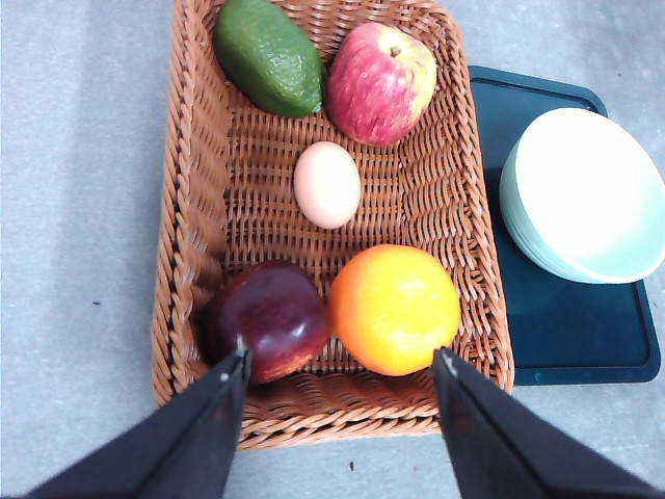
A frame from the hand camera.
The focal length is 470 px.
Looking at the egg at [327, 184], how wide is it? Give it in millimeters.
It measures about 43 mm.
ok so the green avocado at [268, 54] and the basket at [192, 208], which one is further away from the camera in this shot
The green avocado lies farther out.
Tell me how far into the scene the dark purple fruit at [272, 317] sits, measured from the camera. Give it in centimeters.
It's roughly 23.5 cm from the lens.
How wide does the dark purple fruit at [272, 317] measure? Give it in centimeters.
I'd say 7.0 cm.
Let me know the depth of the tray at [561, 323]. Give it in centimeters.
It's about 37.7 cm away.
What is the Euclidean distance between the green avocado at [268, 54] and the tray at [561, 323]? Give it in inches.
Straight line: 11.6 in.
